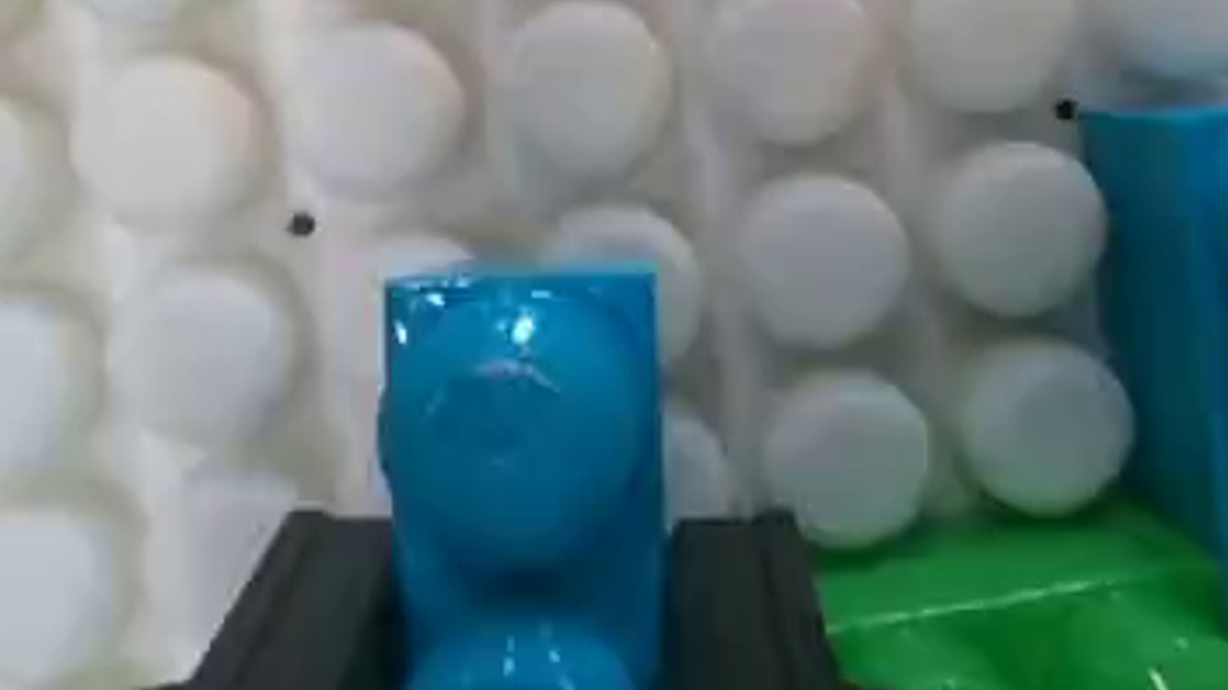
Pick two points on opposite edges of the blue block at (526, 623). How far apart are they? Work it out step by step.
True size ~ 2.4 cm
Edge pixels: (405, 629), (660, 617)
Size in the image = sqrt((660 - 405)**2 + (629 - 617)**2) = 255 px
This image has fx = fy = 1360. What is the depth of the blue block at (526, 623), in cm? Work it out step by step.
Depth = focal length * true size / size in the image = 1360 * 2.4 / 255 = 12.8 cm
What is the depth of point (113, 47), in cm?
20.4
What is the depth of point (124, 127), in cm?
19.9
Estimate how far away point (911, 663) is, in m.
0.179
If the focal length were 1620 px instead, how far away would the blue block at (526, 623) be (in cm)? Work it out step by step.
Depth = focal length * true size / size in the image = 1620 * 2.4 / 255 = 15.2 cm
